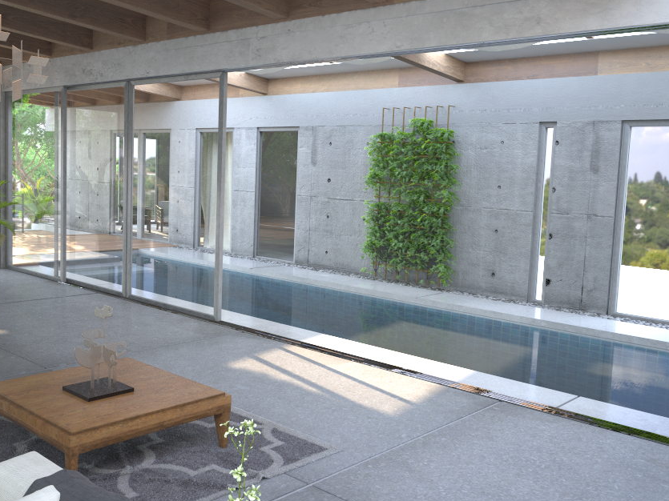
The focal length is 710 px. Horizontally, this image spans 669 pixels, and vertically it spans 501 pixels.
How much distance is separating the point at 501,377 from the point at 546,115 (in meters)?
4.54

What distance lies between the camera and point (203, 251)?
26.2 feet

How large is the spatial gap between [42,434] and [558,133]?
7730 mm

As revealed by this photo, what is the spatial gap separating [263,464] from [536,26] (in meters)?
3.54

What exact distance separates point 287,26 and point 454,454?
426 cm

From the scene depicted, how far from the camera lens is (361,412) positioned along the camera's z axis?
16.7 feet

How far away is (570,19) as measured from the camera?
16.2ft

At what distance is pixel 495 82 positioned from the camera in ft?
32.9

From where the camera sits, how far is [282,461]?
4.15m

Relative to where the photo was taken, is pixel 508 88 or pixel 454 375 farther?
pixel 508 88

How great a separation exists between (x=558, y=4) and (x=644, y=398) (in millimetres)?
3262

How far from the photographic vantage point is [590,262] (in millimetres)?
9272

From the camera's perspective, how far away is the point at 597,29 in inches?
190

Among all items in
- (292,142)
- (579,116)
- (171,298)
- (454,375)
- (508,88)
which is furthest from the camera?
(292,142)

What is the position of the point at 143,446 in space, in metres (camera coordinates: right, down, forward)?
(-1.15, 1.18, 4.28)

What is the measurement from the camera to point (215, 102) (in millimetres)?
7699

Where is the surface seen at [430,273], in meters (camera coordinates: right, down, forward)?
(1.44, 0.34, 10.69)

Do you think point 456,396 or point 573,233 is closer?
point 456,396

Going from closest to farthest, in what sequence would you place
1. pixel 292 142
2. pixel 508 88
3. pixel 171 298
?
pixel 171 298 < pixel 508 88 < pixel 292 142

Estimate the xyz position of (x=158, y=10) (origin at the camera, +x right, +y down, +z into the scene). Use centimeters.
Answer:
(-174, -237, 696)

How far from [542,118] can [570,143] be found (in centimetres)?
54

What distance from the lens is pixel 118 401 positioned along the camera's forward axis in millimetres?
4042

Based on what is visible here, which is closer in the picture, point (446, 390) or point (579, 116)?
point (446, 390)
